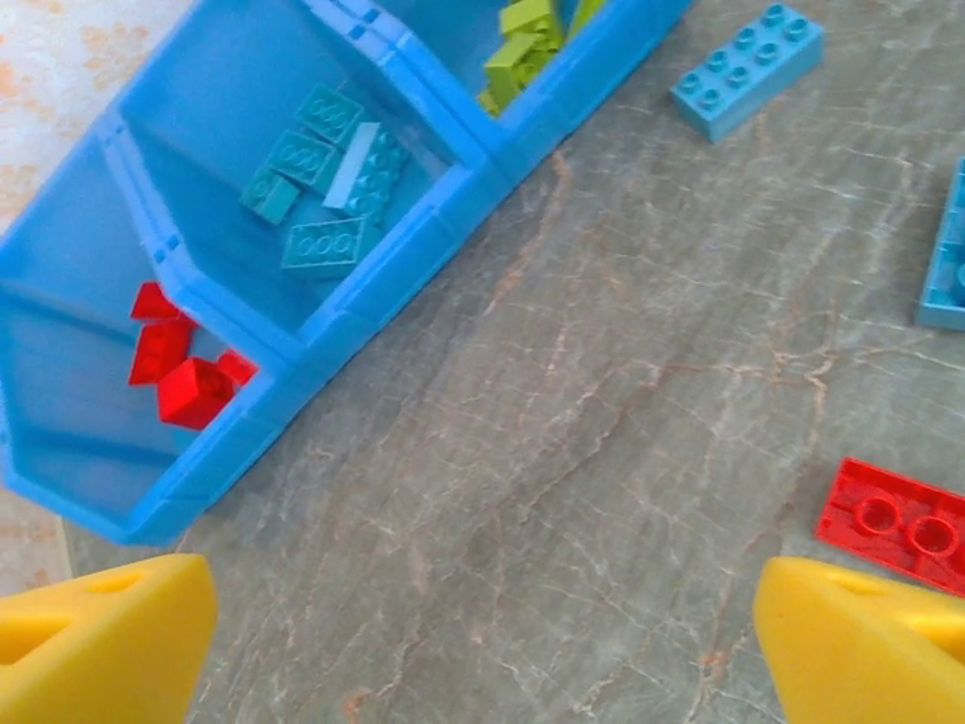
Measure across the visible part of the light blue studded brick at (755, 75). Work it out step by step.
Physical size ≈ 3.6 cm
Endpoints: (728, 41), (771, 95)
Apparent size = √((771 - 728)² + (95 - 41)²) = 69 px
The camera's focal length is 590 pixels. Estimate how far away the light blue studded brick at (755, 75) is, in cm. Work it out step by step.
Depth = focal length × physical size / apparent size = 590 × 3.6 / 69 = 30.8 cm
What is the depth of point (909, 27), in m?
0.276
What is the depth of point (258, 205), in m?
0.434
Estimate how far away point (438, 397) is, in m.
0.337
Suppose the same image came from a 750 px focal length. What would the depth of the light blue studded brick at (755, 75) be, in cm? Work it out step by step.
Depth = focal length × physical size / apparent size = 750 × 3.6 / 69 = 39.1 cm
